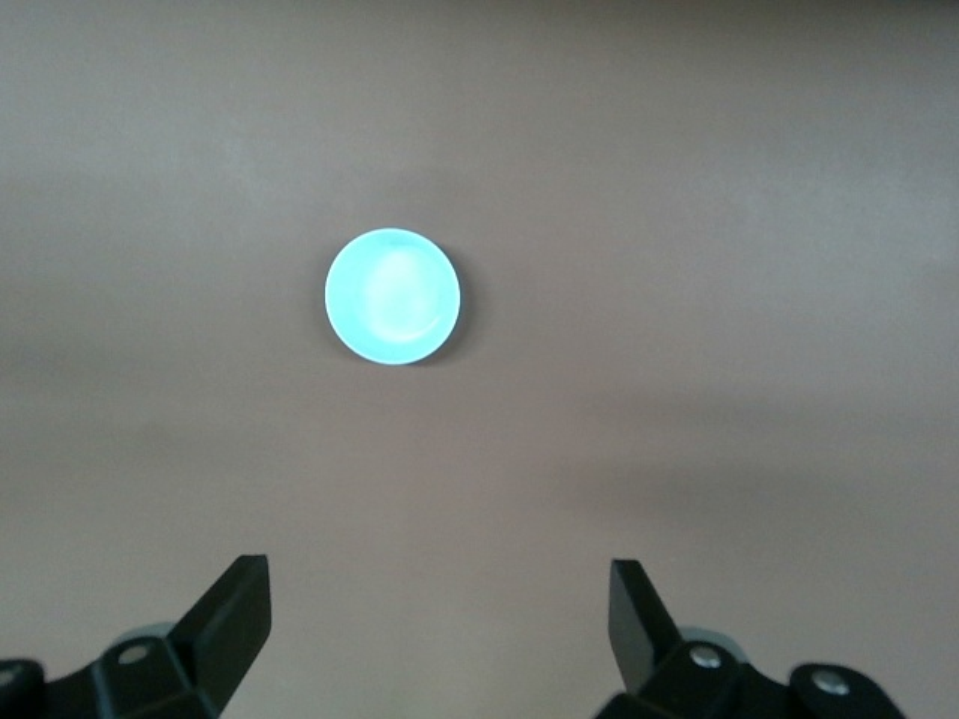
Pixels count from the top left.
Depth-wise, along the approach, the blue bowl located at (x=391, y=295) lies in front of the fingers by 40 cm.
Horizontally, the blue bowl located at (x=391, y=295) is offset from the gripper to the left.
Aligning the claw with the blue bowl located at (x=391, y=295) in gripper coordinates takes 7 cm left and 8 cm up.
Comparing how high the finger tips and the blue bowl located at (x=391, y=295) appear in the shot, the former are lower.
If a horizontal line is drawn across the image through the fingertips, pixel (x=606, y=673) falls below it.
